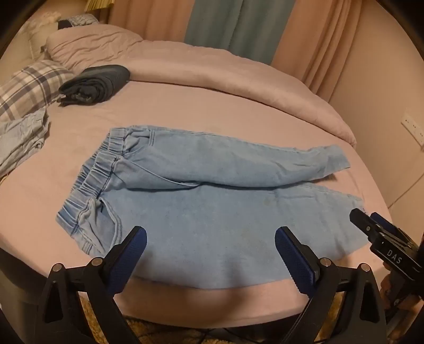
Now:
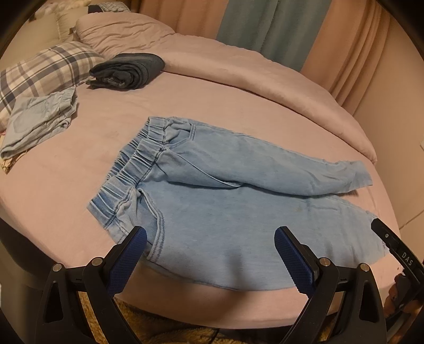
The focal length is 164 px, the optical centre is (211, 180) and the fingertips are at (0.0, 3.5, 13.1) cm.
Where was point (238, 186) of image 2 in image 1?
[196, 186]
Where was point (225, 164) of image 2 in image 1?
[183, 165]
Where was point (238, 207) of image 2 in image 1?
[197, 206]
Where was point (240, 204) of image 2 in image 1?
[199, 204]
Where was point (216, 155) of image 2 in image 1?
[174, 158]
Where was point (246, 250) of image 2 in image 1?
[209, 249]
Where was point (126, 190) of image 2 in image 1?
[86, 201]
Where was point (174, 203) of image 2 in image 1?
[134, 209]
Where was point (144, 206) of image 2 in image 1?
[104, 214]
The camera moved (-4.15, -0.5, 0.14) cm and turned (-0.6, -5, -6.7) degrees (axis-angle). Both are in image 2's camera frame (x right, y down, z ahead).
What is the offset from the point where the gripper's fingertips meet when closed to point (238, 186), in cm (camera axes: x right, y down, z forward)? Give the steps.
In image 1: (196, 186)
Lens distortion: small
With the camera's turn undone = (196, 186) rotated by (0.6, 5, 6.7) degrees = (210, 183)
Shift in x = 210 - 238 = -28 px
Pixels from centre = 210 - 211 = -1 px
Depth = (focal length × move right - pixels from centre × move ahead) / shift = (164 × (-4.15) - (-1) × 0.14) / (-28) = (-680.6 - (-0.14)) / (-28) = -680.46 / (-28) = 24.3 cm
Right of the camera = (x - centre x) × depth / focal length = (238 - 211) × 24.3 / 164 = 4.0 cm
Down from the camera = (y - centre y) × depth / focal length = (186 - 180) × 24.3 / 164 = 0.9 cm
Offset = (right, down, depth) - fingertips = (4.0, 0.9, 24.3) - (0.0, 3.5, 13.1) = (4.0, -2.6, 11.2) cm
Is that point where the fingertips would close? no
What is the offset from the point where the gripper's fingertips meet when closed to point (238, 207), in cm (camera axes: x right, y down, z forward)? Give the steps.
In image 1: (197, 206)
Lens distortion: small
With the camera's turn undone = (197, 206) rotated by (0.6, 5, 6.7) degrees = (209, 203)
Shift in x = 209 - 238 = -29 px
Pixels from centre = 209 - 211 = -2 px
Depth = (focal length × move right - pixels from centre × move ahead) / shift = (164 × (-4.15) - (-2) × 0.14) / (-29) = (-680.6 - (-0.28)) / (-29) = -680.32 / (-29) = 23.5 cm
Right of the camera ≈ 4.0 cm
Down from the camera ≈ 4.0 cm
Offset = (right, down, depth) - fingertips = (4.0, 4.0, 23.5) - (0.0, 3.5, 13.1) = (4.0, 0.5, 10.4) cm
Is that point where the fingertips would close? no
